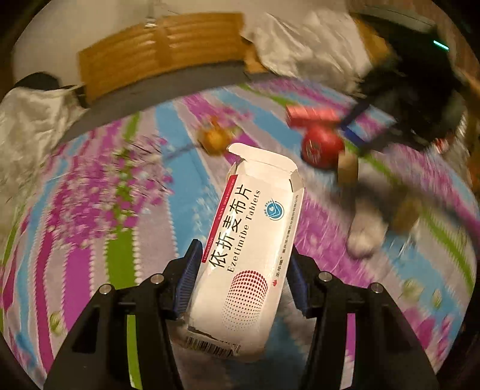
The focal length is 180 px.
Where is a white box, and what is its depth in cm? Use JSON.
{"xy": [229, 317], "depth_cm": 8.5}
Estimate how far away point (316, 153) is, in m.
0.272
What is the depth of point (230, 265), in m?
0.098
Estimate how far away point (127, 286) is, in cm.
16.3
